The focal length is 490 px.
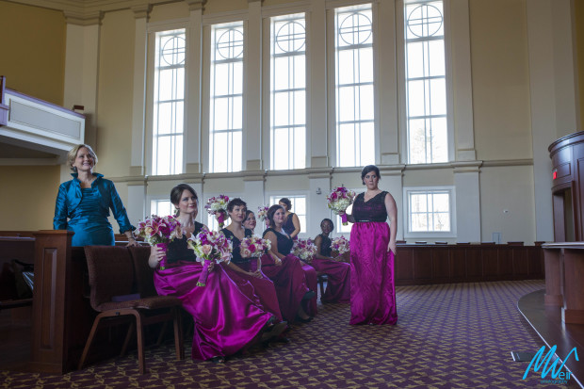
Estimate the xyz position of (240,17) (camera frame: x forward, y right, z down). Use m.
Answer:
(15.13, -1.59, -5.48)

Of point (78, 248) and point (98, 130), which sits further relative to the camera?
point (98, 130)

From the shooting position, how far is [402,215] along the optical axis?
13.4 meters

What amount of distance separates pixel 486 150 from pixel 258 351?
1059cm

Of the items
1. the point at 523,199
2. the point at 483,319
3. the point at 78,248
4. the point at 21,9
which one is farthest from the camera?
the point at 21,9

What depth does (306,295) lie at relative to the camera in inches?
232

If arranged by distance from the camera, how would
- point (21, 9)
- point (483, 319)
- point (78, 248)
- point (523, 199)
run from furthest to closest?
1. point (21, 9)
2. point (523, 199)
3. point (483, 319)
4. point (78, 248)

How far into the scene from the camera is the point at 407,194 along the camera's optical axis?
13492mm

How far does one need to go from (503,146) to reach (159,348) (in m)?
11.1

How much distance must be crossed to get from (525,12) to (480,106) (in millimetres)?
2730

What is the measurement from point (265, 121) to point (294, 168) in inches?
65.4

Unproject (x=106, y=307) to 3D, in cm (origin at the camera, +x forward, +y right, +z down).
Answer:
(378, -143, 87)

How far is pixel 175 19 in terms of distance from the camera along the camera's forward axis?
15.7 metres

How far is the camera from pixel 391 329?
5234 mm

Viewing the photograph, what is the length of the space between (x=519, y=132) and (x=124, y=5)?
12.8m

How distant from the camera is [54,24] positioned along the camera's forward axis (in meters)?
16.1

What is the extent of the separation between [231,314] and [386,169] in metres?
10.1

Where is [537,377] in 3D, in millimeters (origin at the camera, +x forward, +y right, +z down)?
(3301, 1657, 1234)

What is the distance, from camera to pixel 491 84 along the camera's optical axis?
1305 centimetres

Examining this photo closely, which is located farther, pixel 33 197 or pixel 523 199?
pixel 33 197

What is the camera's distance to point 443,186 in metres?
13.2

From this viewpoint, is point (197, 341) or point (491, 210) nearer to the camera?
point (197, 341)

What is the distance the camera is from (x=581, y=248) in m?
4.46
